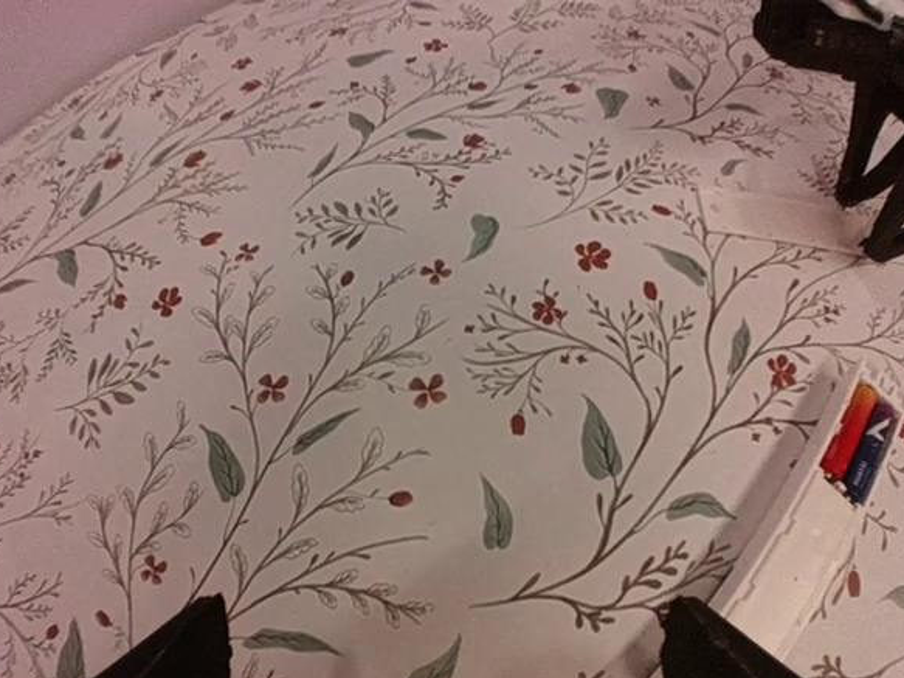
**Okay so which is closer to the fingers, the dark blue-black battery at pixel <875, 442> or the thin white floral cloth at pixel <358, 329>?**
Should be the thin white floral cloth.

**how far in front of the tool tip is the red-orange battery at pixel <841, 450>, along the approach**
Approximately 61mm.

**hmm, the red-orange battery at pixel <841, 450>... left of my hand or right?**
Pretty sure it's right.

